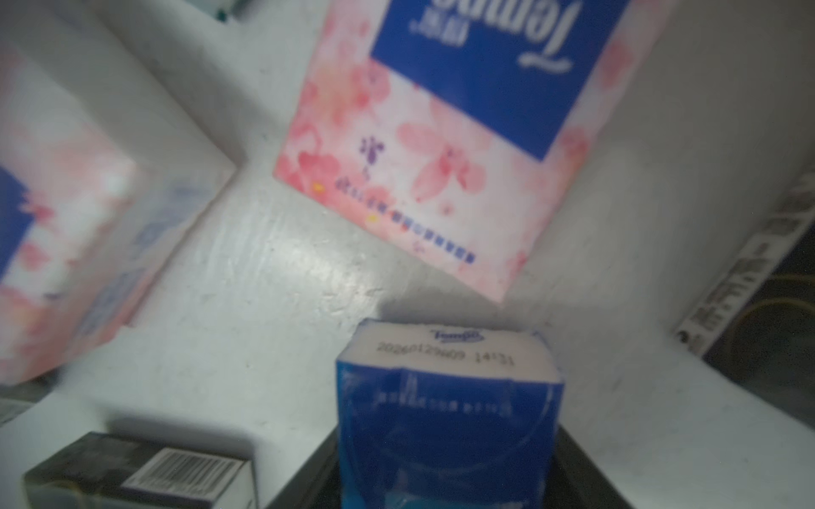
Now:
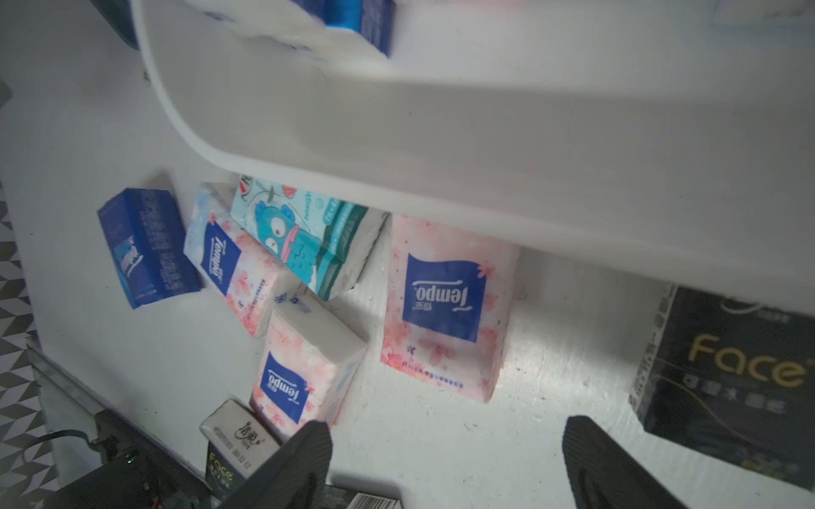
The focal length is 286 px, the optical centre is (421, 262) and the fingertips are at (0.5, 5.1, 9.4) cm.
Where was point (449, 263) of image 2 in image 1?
out of view
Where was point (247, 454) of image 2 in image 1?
out of view
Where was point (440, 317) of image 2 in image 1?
[481, 72]
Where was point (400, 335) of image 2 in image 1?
[352, 103]
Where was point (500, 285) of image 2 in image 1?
[644, 34]
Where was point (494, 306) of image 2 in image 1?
[617, 82]
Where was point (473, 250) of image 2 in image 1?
out of view
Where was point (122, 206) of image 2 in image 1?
out of view
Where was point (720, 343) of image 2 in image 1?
out of view
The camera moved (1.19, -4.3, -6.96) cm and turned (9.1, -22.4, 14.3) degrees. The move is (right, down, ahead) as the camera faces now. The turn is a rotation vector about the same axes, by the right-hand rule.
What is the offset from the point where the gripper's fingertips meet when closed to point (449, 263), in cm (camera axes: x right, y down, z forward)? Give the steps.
Match in image 1: out of view, so can't triangulate
Estimated depth ≈ 10.4 cm
Right of the camera = (x - centre x) × depth / focal length = (449 - 421) × 10.4 / 286 = 1.0 cm
Down from the camera = (y - centre y) × depth / focal length = (263 - 262) × 10.4 / 286 = 0.0 cm
Offset = (right, down, depth) - fingertips = (1.0, 0.0, 10.4) - (0.5, 5.1, 9.4) = (0.5, -5.1, 1.0) cm
Is that point where the fingertips would close? no
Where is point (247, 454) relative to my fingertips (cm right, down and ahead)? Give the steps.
Match in image 1: out of view, so can't triangulate
Estimated depth ≈ 15.5 cm
Right of the camera ≈ -9.6 cm
Down from the camera ≈ 9.8 cm
Offset = (right, down, depth) - fingertips = (-9.6, 9.8, 15.5) - (0.5, 5.1, 9.4) = (-10.1, 4.7, 6.1) cm
Is that point where the fingertips would close? no
